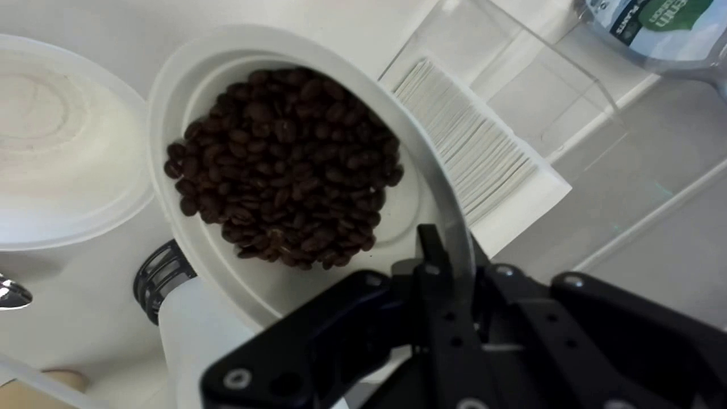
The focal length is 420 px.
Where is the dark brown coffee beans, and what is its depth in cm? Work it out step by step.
Location: (284, 170)
Edges: (210, 108), (374, 237)
Span in pixels = sqrt((374 - 210)^2 + (237 - 108)^2) = 209 px
True span: about 9.0 cm
Depth = focal length * true span / span in pixels = 420 * 9.0 / 209 = 18.1 cm
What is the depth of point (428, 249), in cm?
14.5
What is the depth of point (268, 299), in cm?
21.6
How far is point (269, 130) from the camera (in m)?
0.171
